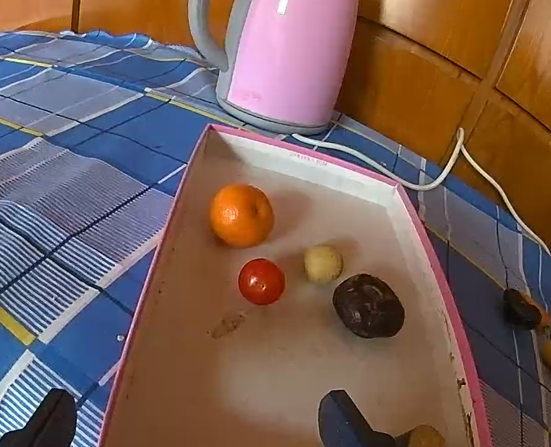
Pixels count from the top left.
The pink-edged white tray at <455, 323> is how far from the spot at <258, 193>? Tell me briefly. Roughly 15.2 cm.
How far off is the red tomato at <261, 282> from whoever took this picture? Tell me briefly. 19.9 cm from the camera.
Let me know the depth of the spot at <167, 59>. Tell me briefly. Looks like 55.7 cm.
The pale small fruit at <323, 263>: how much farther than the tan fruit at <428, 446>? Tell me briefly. By about 8.8 cm.
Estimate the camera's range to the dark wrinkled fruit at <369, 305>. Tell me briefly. 20.9 cm.
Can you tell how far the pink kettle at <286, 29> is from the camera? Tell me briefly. 36.1 cm or so.
